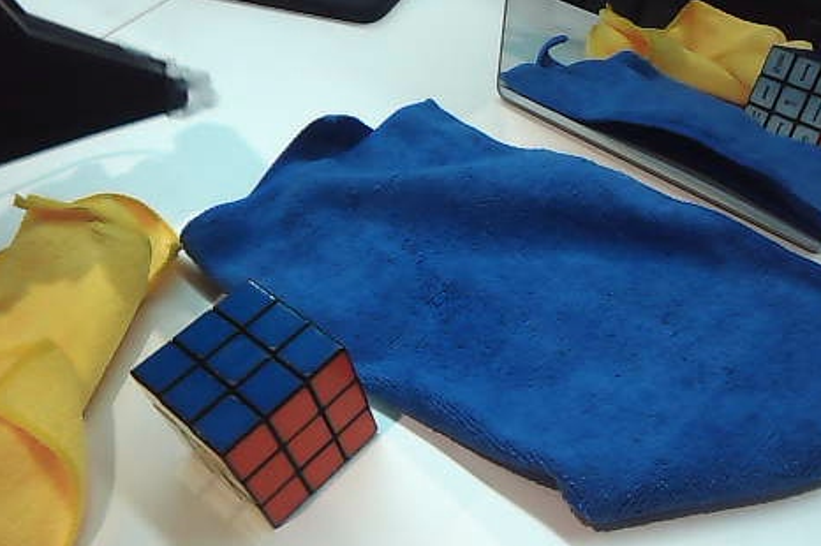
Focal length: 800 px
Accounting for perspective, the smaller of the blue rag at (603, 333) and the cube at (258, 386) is the cube.
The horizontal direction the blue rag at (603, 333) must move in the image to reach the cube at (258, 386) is left.
